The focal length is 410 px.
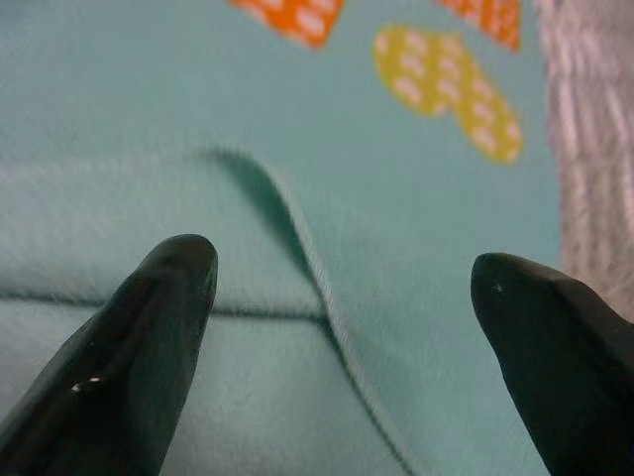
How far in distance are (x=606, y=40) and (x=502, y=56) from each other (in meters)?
0.287

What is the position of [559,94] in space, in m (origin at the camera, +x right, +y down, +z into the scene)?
(0.220, -0.132, 0.371)

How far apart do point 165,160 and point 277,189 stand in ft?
0.145

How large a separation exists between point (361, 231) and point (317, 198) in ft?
0.080

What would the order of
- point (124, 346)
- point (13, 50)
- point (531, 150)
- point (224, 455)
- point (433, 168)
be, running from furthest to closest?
point (531, 150), point (433, 168), point (13, 50), point (224, 455), point (124, 346)

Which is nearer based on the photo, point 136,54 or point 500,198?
point 136,54

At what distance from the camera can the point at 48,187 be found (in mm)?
129

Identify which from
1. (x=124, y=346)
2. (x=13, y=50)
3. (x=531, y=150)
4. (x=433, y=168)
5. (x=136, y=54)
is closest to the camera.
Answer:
(x=124, y=346)

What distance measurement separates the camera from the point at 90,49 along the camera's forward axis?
6.38 inches

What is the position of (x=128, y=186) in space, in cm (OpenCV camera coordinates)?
(-6.8, -1.8, 14.0)

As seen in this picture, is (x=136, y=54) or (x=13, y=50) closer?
(x=13, y=50)

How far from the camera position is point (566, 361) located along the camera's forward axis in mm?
68

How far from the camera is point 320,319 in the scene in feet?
0.495

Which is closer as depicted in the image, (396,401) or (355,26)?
(396,401)

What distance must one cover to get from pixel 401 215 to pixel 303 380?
0.097m

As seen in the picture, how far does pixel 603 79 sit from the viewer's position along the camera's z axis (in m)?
0.446

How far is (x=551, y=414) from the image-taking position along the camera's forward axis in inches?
2.84

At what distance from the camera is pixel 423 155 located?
0.233 meters

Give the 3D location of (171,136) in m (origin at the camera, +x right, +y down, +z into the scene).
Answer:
(-0.060, -0.040, 0.160)

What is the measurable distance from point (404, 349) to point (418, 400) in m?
0.019

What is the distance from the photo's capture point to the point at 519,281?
81 mm

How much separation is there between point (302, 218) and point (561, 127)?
29.4 centimetres

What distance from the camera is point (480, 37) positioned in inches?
13.60
